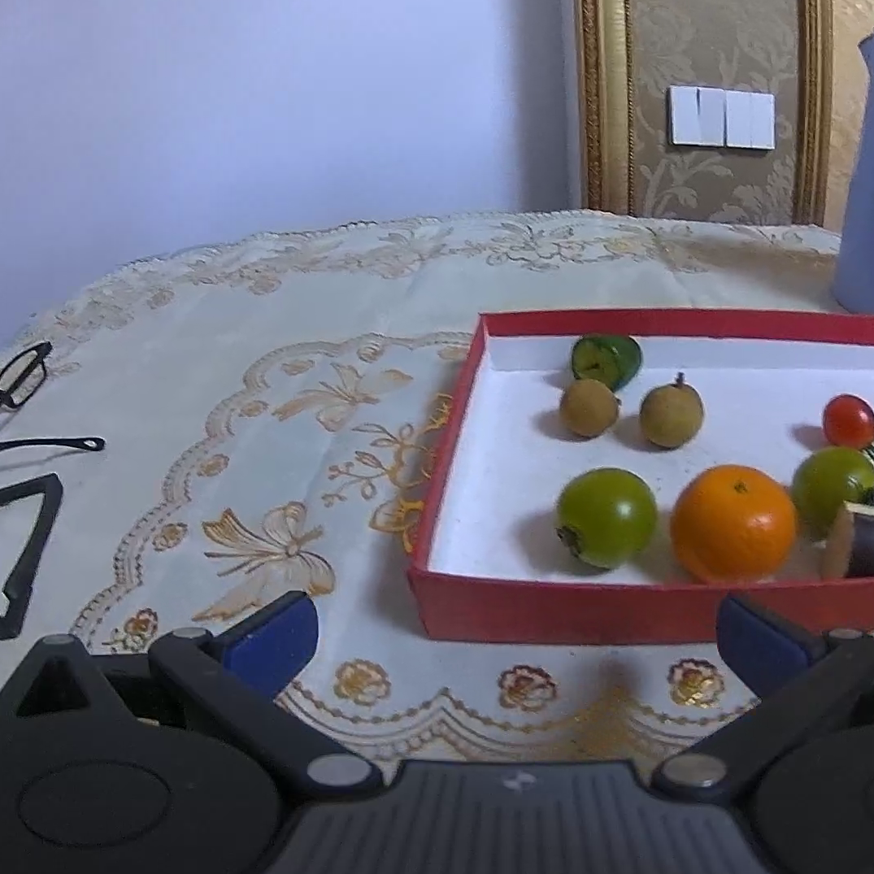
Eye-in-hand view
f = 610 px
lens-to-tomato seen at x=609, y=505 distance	19.0 cm
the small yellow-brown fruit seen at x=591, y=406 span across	2.5 cm
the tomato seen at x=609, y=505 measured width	3.3 cm
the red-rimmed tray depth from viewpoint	23.0 cm
